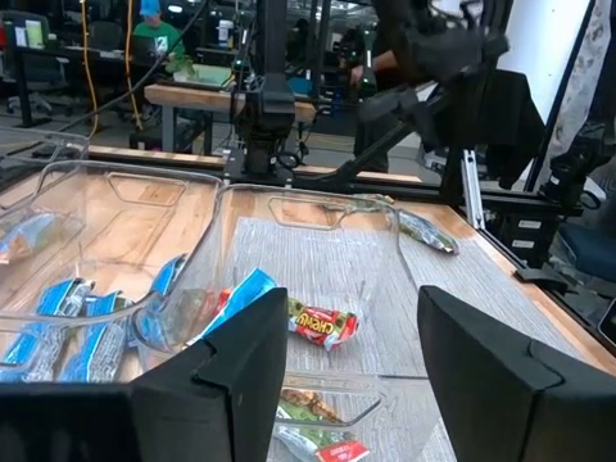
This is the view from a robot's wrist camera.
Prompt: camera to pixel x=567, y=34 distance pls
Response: It's 280.3 cm away.

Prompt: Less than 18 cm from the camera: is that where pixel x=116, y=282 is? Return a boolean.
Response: False

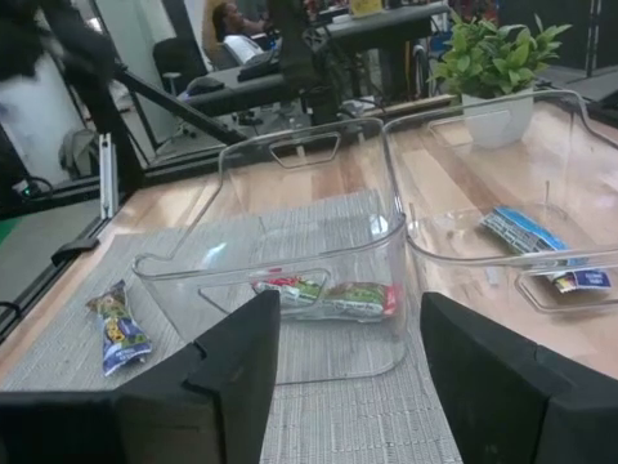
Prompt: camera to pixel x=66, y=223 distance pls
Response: It's 69.3 cm away.

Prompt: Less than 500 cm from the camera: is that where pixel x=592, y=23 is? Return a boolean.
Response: True

